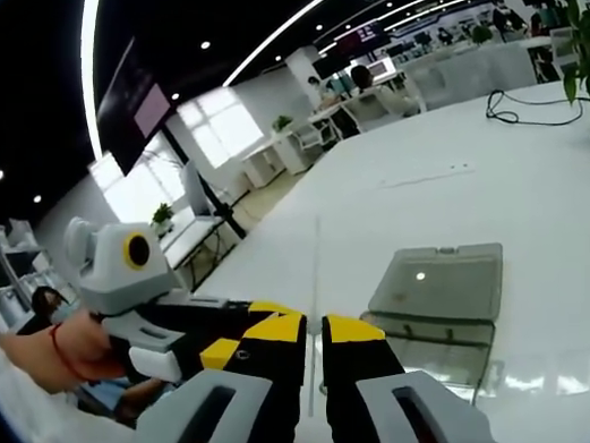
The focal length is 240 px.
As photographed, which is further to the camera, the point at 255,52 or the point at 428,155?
the point at 255,52

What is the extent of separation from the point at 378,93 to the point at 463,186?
1661 millimetres

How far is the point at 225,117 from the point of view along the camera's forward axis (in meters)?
5.071

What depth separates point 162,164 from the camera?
4341 mm

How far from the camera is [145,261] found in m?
0.157

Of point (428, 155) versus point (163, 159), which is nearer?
point (428, 155)

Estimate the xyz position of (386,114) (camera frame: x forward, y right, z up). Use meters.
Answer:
(1.796, 0.773, 0.907)

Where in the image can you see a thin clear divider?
(316, 264)

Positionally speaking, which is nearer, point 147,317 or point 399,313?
point 147,317

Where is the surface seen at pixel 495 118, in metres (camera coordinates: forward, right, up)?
(0.484, 0.600, 0.306)

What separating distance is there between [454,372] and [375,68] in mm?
2907

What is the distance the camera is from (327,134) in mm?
3551

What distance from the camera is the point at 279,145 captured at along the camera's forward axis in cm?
392.0

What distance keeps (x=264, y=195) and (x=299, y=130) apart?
1356 millimetres

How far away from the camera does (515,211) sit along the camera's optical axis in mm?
258

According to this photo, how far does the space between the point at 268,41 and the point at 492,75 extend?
4.586m

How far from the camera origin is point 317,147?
12.533ft

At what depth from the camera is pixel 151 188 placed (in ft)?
13.751
